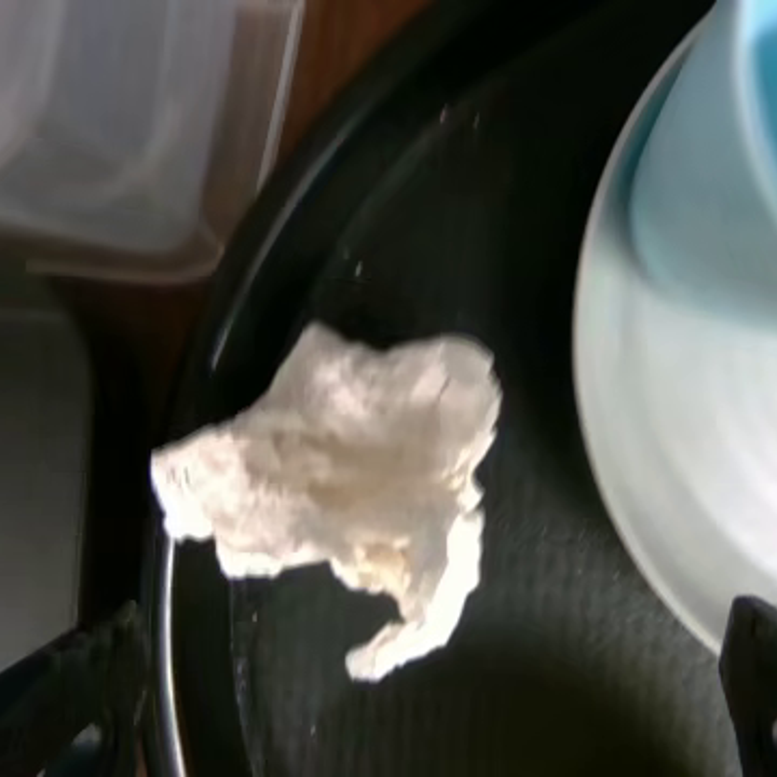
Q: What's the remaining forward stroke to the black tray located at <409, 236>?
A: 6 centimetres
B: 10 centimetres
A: B
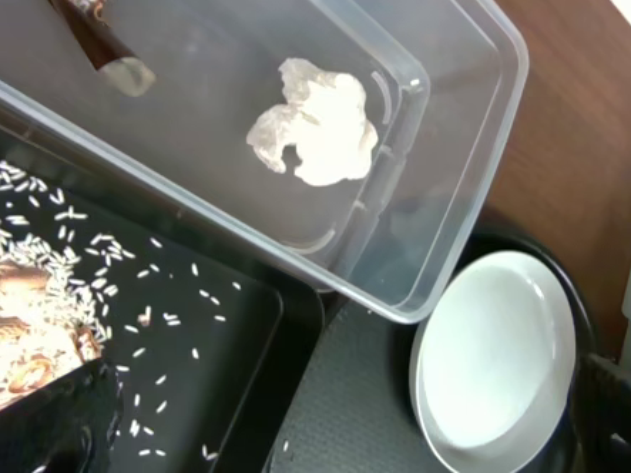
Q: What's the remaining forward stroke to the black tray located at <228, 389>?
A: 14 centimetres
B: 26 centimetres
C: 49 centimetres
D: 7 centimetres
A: A
